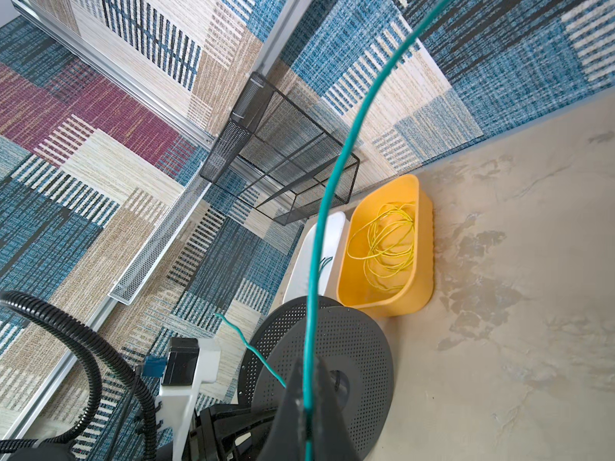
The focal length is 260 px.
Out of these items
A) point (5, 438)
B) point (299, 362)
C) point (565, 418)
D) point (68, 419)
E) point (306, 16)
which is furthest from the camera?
point (68, 419)

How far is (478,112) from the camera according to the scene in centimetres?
46.3

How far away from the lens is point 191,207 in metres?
0.750

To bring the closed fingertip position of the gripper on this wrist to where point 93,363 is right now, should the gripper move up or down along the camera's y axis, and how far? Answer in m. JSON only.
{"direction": "down", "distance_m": 0.056}

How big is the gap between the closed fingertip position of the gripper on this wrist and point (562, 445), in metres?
0.284

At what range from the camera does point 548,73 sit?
1.239 feet

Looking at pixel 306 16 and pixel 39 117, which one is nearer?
pixel 306 16

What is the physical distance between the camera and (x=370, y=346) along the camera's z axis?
0.337 meters

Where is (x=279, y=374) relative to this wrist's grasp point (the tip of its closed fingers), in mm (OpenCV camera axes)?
(-30, 102, 198)

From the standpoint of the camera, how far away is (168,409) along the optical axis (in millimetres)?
224

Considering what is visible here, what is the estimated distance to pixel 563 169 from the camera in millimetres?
334

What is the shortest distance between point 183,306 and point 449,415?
706mm

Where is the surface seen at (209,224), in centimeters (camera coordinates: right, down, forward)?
(-31.7, -1.7, 84.1)

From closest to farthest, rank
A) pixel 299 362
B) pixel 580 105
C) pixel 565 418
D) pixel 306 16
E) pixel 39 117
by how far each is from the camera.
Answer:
pixel 299 362
pixel 565 418
pixel 580 105
pixel 306 16
pixel 39 117

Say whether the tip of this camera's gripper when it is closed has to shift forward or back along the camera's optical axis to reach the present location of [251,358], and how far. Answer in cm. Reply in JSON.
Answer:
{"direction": "forward", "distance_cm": 22.0}

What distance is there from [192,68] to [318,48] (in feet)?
1.105

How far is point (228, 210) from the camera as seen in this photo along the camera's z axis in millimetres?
880

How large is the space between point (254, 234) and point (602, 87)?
0.844m

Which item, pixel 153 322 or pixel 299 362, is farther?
pixel 153 322

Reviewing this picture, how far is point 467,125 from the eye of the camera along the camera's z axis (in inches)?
19.25

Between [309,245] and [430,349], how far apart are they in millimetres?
404

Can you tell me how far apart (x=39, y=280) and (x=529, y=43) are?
1.039m

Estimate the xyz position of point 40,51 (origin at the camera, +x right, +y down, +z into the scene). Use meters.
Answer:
(-0.698, -0.439, 0.676)

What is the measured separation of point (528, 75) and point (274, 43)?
1.344 feet

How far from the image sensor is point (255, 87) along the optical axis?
1.785ft

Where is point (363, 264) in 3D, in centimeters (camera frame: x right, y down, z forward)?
(11.4, 6.6, 53.2)

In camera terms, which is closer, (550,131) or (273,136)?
(550,131)
